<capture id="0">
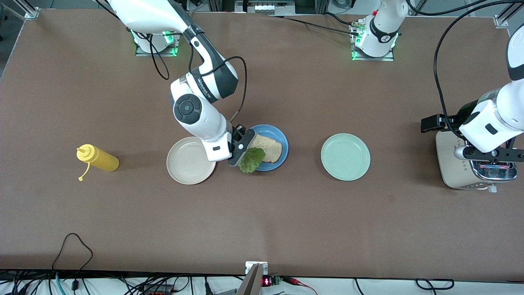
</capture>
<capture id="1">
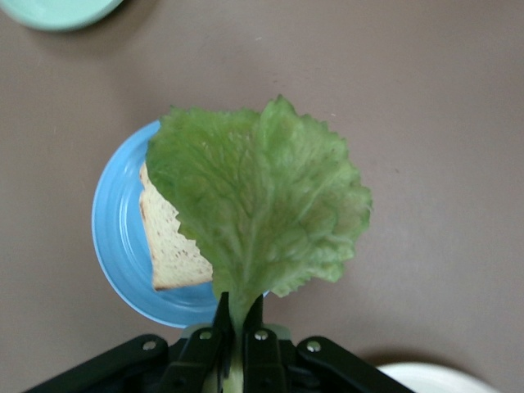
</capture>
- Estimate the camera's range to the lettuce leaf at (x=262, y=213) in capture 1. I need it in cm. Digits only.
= 15.1
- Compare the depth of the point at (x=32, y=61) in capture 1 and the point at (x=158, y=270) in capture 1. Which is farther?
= point at (x=32, y=61) in capture 1
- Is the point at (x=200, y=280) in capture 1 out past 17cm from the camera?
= Yes
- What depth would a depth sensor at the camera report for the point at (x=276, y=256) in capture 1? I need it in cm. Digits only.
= 15.0
